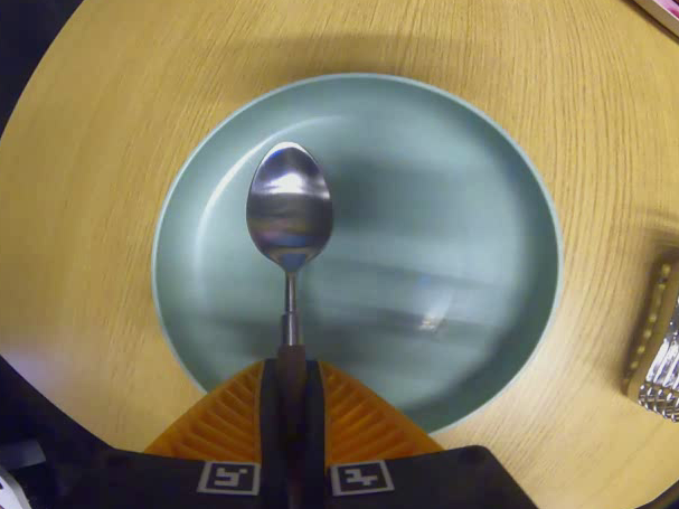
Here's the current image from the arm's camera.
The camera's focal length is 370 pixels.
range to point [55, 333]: 22.3cm
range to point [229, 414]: 10.0cm
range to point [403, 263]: 17.6cm
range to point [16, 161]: 25.6cm
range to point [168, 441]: 8.0cm
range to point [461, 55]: 18.5cm
